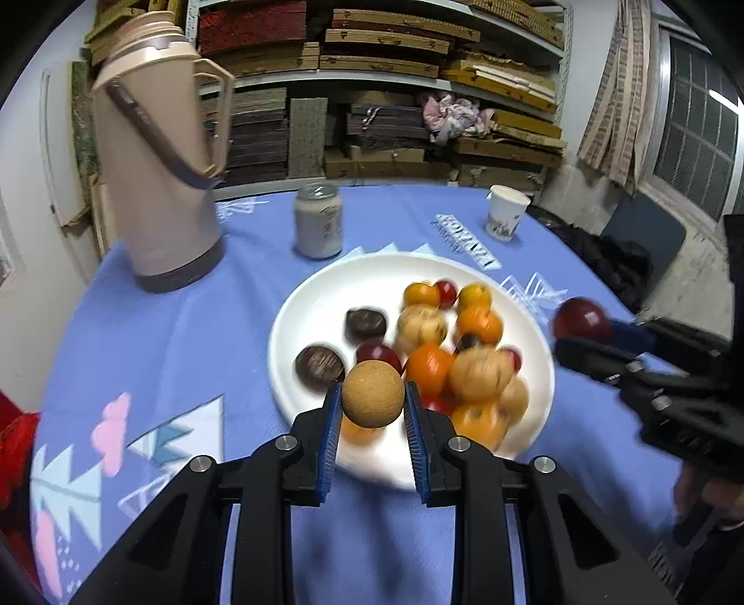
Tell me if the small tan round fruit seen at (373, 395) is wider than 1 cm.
yes
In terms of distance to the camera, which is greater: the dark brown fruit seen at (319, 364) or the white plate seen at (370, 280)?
white plate
